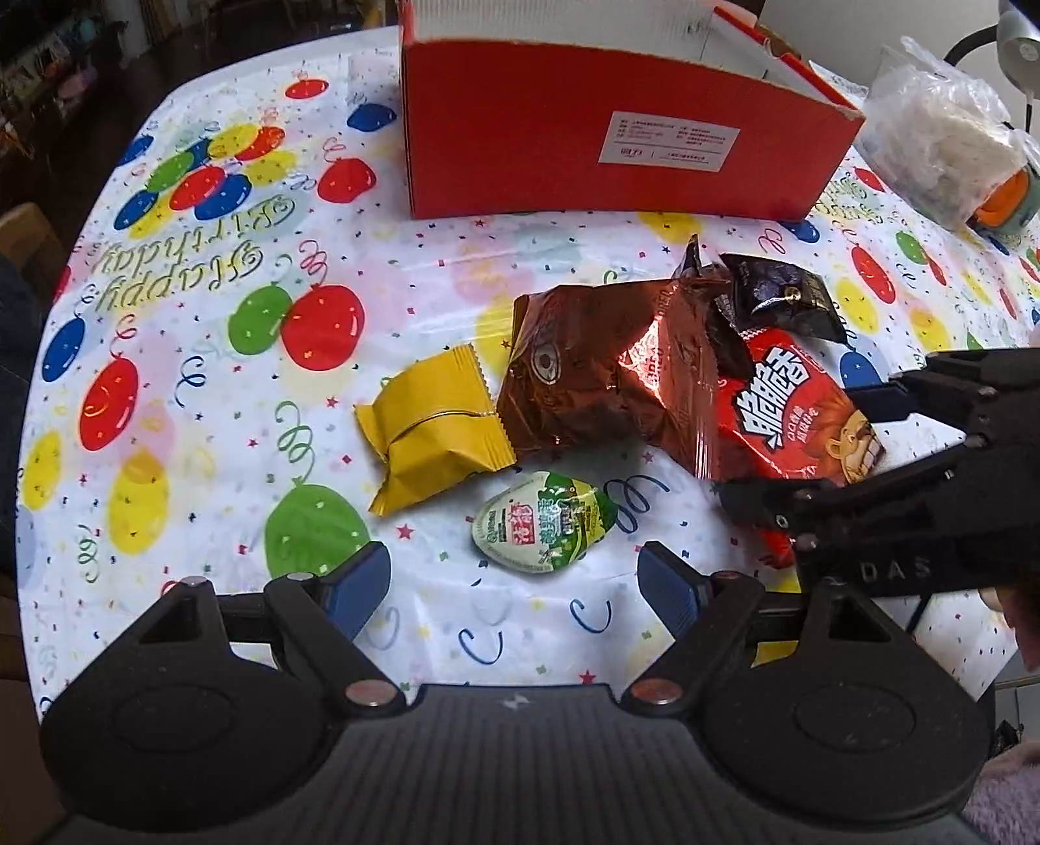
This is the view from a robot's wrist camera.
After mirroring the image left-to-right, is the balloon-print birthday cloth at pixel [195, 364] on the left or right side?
Right
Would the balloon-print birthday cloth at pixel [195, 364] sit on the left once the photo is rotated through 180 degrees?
No
